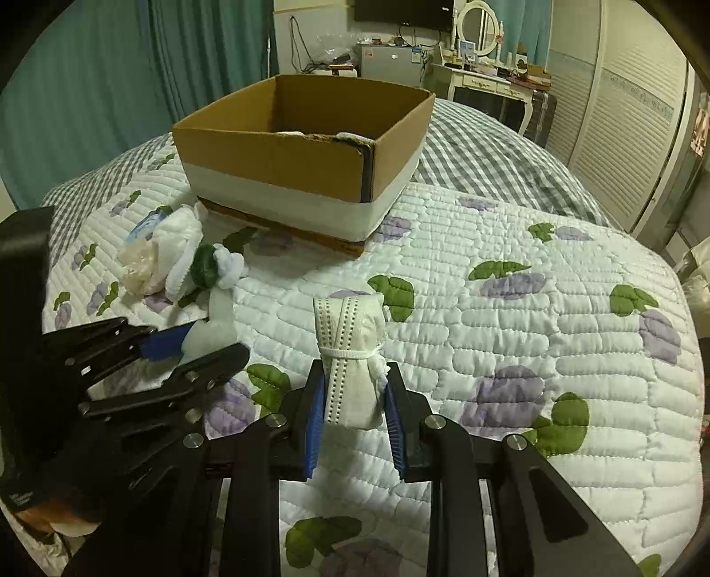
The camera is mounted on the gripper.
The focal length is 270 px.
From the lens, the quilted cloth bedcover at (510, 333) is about 0.139 meters away.
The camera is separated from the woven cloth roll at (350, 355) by 0.102 meters.
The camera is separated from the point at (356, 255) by 0.229 meters.
